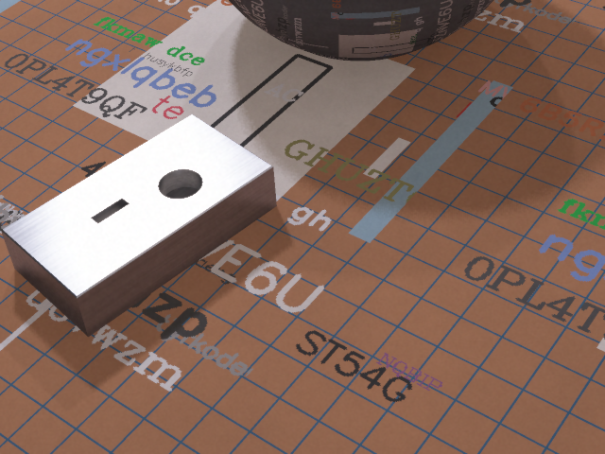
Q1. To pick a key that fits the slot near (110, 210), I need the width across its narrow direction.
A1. 4 mm

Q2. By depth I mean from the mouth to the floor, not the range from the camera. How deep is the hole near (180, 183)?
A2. 9 mm

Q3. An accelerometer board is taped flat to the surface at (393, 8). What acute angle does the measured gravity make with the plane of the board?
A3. 13°

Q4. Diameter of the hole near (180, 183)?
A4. 16 mm

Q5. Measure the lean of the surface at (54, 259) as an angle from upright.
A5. 90°

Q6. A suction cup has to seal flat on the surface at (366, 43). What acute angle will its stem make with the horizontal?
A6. 33°

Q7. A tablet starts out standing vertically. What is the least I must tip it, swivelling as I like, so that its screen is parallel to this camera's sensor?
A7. 44°

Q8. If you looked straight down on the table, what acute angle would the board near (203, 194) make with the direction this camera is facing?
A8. 48°

